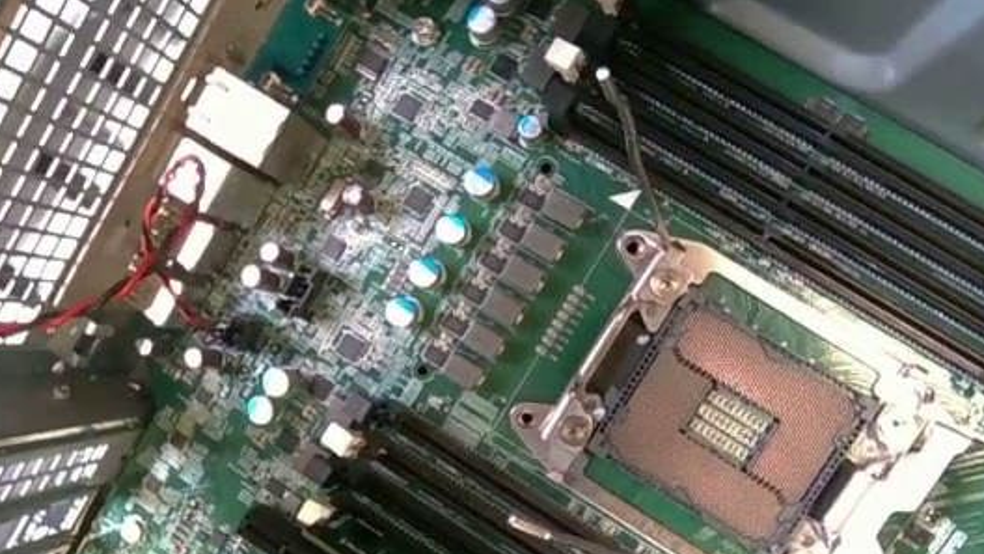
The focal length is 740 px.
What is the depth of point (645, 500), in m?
0.20
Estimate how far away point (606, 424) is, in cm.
20.2
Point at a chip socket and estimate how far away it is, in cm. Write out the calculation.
Location: (724, 420)
Edges: (635, 367), (825, 482)
Apparent span = √((825 - 635)² + (482 - 367)²) = 222 px
Real span ≈ 5.9 cm
Depth = focal length × real span / apparent span = 740 × 5.9 / 222 = 19.7 cm
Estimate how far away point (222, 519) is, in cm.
22.0
